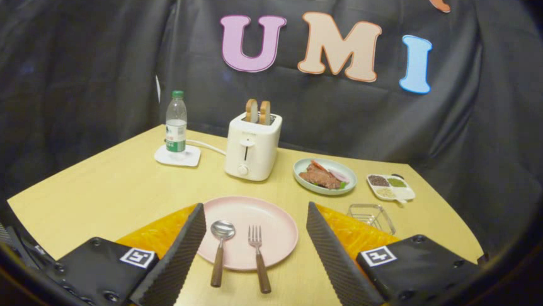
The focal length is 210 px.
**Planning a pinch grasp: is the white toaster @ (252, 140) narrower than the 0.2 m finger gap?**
yep

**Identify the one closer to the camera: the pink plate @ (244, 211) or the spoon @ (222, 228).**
spoon

